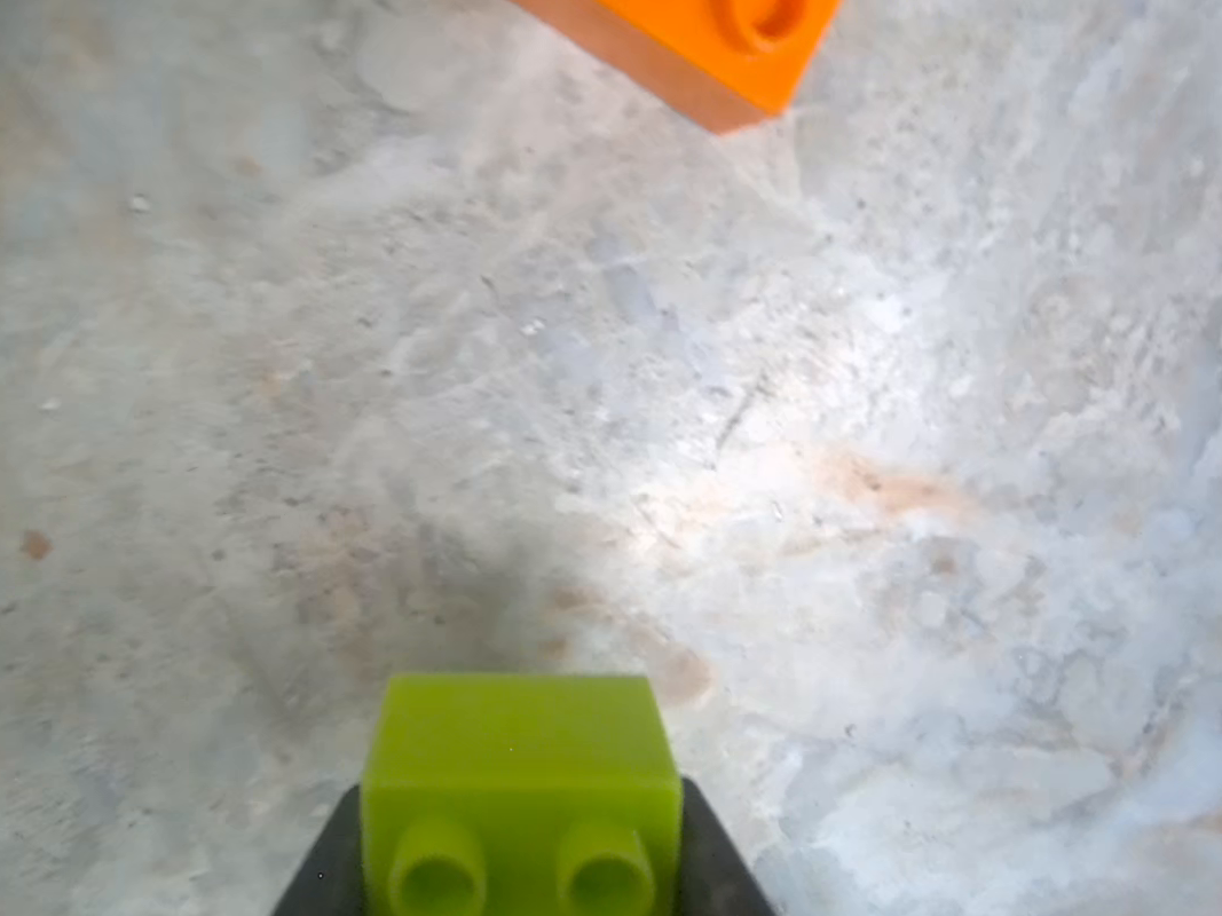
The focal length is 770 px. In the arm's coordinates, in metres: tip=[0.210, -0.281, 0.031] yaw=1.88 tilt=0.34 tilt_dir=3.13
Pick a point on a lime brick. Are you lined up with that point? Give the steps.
Lime brick: pixel (519, 852)
Going straight down, the gripper lands at: (525, 806)
Offset right in the image ≈ -0.003 m
Offset up in the image ≈ 0.009 m (measured parallel to the ground, though from here the point appears below the landing spot)
Image right, in the arm's axes = (cos(yaw), sin(yaw)) = (cos(1.88), sin(1.88)) = (-0.304, 0.953)
Image up, in the arm's axes = (-sin(yaw), cos(yaw)) = (-0.953, -0.304)
Move = offset right × image right + offset up × image up = -0.003 × (-0.304, 0.953) + 0.009 × (-0.953, -0.304) = (-0.008, -0.006) m
New position = tip + move = (0.210, -0.281) + (-0.008, -0.006) = (0.202, -0.287) m
Length of the move = √((-0.008)² + (-0.006)²) = 0.010 m
Lined up (within 0.02 m)? 0.010 < 0.02, so yes
